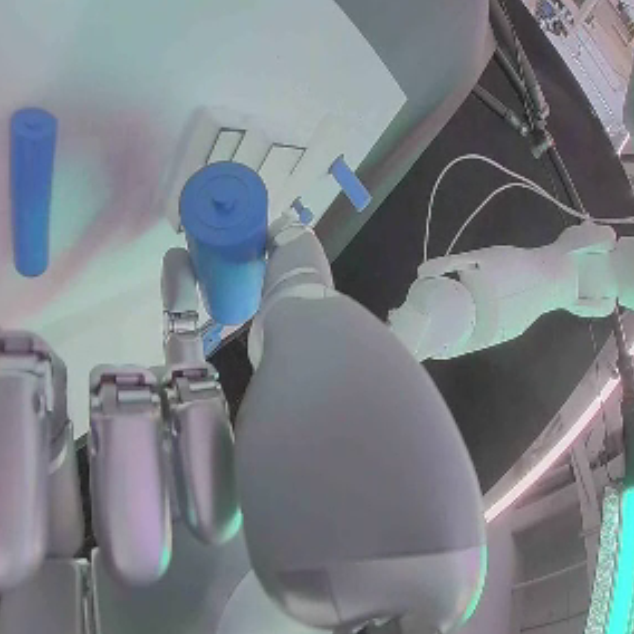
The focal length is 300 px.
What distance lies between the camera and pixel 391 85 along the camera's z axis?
0.829ft

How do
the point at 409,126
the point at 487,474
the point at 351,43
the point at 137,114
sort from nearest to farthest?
the point at 137,114
the point at 351,43
the point at 409,126
the point at 487,474

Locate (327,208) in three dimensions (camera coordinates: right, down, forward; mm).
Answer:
(16, -114, 394)

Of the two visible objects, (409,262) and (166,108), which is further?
(409,262)

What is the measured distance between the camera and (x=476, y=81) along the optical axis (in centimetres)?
56.1

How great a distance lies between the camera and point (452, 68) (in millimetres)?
359

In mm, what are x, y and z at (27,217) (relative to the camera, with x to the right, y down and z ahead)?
(-86, -26, 61)

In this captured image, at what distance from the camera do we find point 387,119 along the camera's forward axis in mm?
310

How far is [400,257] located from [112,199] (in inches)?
29.07

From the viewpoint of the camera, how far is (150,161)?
109 mm

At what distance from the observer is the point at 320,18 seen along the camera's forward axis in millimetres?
125

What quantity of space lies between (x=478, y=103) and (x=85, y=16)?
79.6cm

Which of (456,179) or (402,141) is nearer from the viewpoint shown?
(402,141)

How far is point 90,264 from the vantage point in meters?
0.119

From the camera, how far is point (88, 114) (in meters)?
0.071

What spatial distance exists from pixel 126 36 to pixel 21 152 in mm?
42
